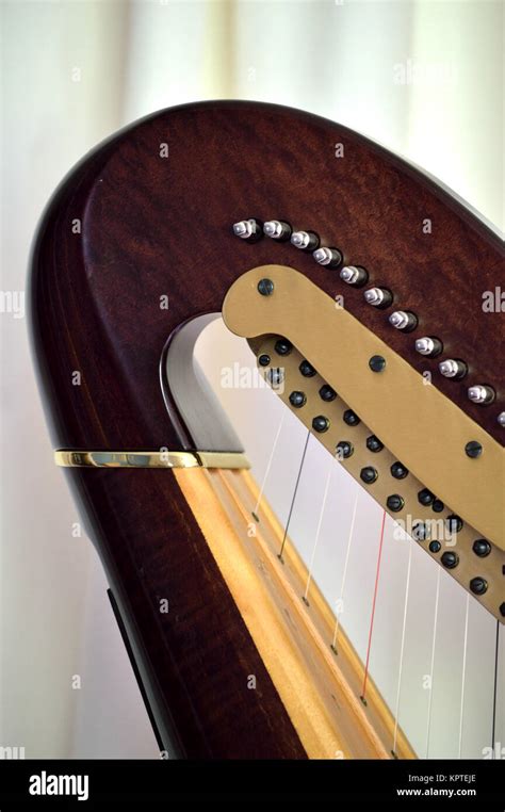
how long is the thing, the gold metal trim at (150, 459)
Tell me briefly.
Around 14.4 centimetres long.

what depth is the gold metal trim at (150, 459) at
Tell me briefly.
Approximately 104.4 centimetres.

